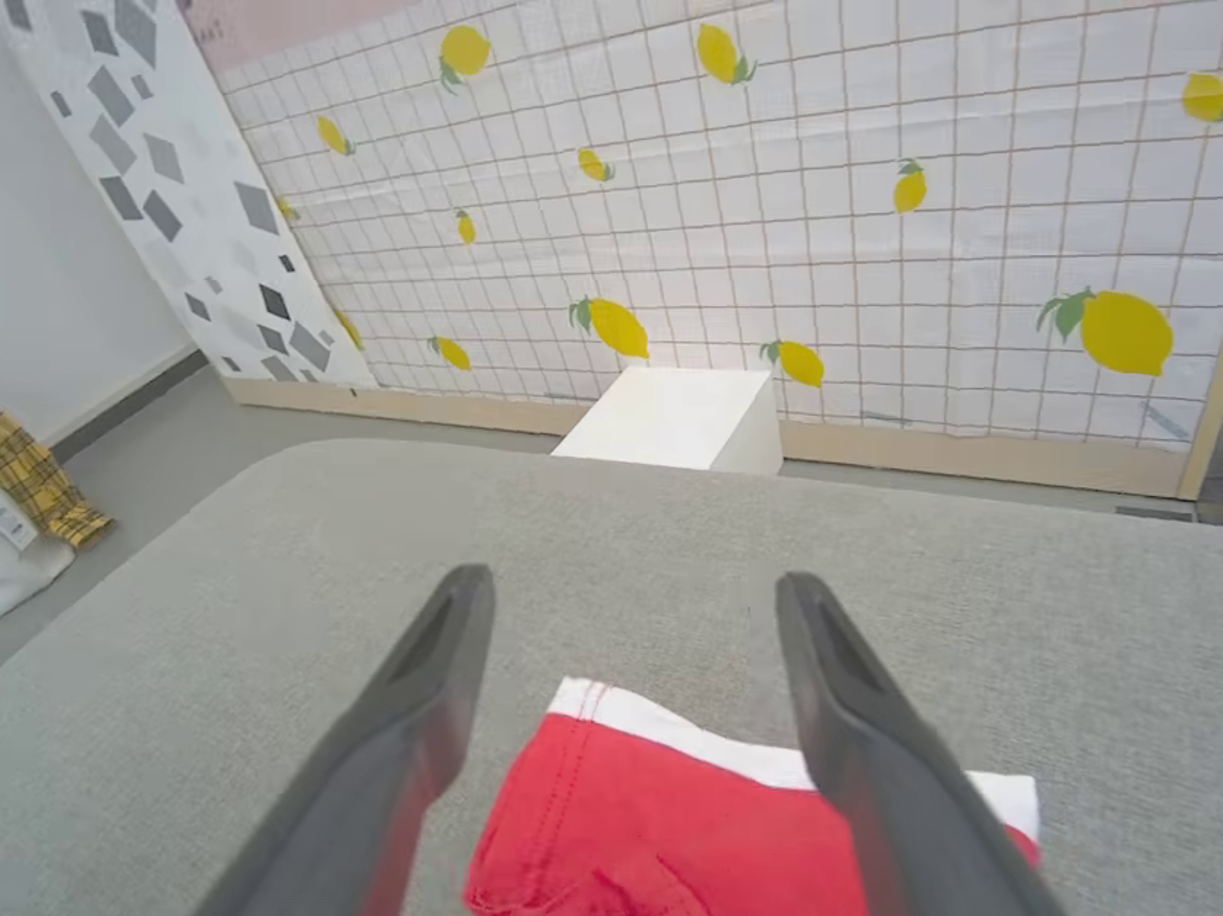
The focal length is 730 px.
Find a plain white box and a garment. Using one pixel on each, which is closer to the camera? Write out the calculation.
Plain white box: pixel (677, 417), depth ≈ 89.9 cm
Garment: pixel (664, 891), depth ≈ 21.2 cm
Compare the depths: 21.2 < 89.9
Answer: garment
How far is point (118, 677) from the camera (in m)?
0.442
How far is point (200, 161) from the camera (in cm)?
115.8
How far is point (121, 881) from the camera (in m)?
0.324
